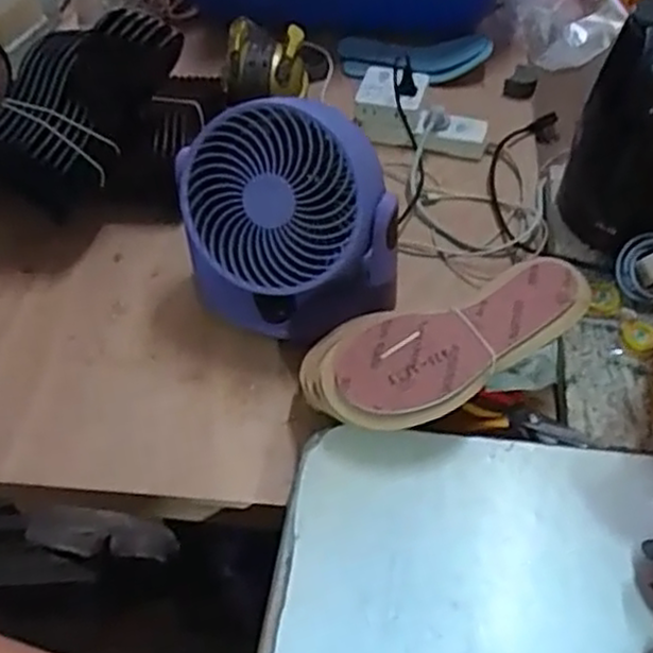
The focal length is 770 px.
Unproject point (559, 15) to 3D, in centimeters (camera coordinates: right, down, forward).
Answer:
(38.4, -51.4, 121.8)

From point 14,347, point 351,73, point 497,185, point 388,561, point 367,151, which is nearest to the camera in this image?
point 388,561

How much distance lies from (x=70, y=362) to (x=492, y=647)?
19.42 inches

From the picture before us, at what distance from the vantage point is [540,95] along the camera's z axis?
3.459ft

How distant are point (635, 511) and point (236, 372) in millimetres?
402

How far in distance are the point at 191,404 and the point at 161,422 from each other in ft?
0.111

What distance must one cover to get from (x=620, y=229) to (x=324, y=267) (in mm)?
325

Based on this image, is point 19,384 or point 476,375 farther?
point 19,384

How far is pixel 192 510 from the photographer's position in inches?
28.91

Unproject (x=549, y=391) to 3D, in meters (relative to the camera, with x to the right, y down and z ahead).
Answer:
(0.218, 0.063, 0.731)

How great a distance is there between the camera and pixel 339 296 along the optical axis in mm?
770

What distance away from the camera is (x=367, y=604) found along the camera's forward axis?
1.906ft

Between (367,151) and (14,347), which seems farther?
(14,347)

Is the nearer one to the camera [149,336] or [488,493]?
[488,493]

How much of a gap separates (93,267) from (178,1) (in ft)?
1.888

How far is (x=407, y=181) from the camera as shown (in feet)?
3.170

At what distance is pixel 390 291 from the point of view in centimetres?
75.8

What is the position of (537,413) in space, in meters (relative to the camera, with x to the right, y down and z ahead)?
(0.200, 0.083, 0.711)

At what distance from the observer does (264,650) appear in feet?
1.878

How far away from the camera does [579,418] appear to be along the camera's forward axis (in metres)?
0.702

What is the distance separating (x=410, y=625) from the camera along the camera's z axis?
568mm

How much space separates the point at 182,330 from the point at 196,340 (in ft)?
0.072

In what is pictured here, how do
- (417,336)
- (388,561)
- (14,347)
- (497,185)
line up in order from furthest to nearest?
1. (497,185)
2. (14,347)
3. (417,336)
4. (388,561)
